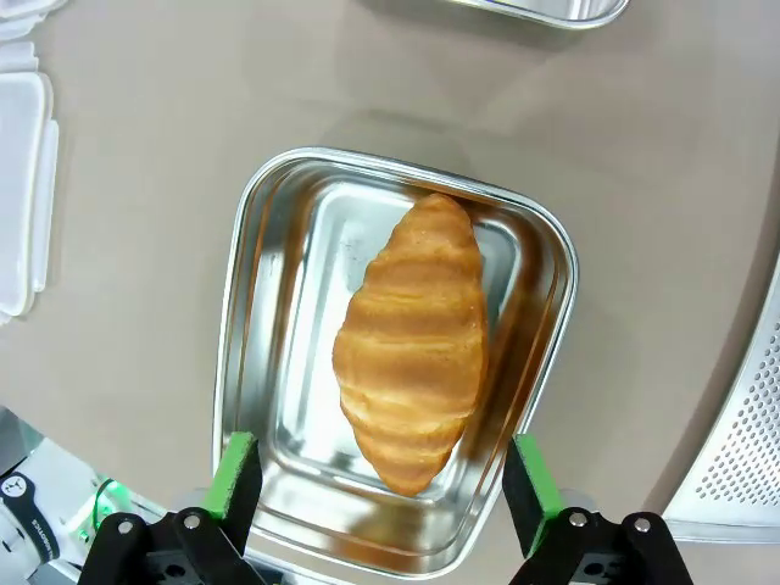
What width must the gripper clear to close on the croissant? roughly 66 mm
Could you work out the distance between the croissant at column 411, row 340 and the steel container at column 244, row 366? roughly 78 mm
